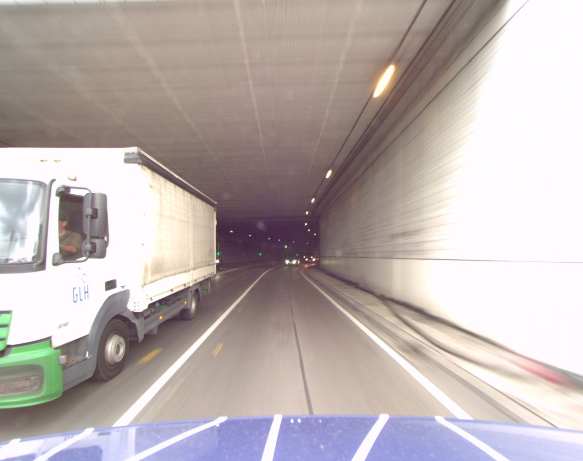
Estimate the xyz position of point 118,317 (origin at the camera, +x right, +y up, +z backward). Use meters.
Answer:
(-2.28, -1.14, -4.00)

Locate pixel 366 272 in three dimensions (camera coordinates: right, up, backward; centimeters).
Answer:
(297, -164, -1241)

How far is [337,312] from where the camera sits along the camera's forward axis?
28.4 ft

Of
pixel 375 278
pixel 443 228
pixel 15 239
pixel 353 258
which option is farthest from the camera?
pixel 353 258

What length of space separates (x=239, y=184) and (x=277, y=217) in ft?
50.7

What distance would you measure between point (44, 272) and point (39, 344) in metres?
0.64

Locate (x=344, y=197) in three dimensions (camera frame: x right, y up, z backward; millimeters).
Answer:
(2860, 1708, -17218)

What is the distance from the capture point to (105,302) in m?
3.62

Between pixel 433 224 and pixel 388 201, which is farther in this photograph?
pixel 388 201

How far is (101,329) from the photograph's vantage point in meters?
3.54

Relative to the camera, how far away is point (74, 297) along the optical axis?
3.13 m

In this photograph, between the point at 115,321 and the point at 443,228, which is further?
the point at 443,228

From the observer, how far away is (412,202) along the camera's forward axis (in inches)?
319

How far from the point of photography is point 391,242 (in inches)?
379

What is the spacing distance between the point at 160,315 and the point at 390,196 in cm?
720

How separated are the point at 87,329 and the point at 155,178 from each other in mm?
2368

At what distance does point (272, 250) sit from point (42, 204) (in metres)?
64.1

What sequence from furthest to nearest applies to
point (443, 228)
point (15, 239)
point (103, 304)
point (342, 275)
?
point (342, 275)
point (443, 228)
point (15, 239)
point (103, 304)

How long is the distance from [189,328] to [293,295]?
578cm

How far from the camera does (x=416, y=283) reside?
771cm

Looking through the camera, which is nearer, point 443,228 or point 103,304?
point 103,304

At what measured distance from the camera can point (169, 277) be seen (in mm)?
5444

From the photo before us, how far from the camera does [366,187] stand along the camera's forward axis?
1259 centimetres
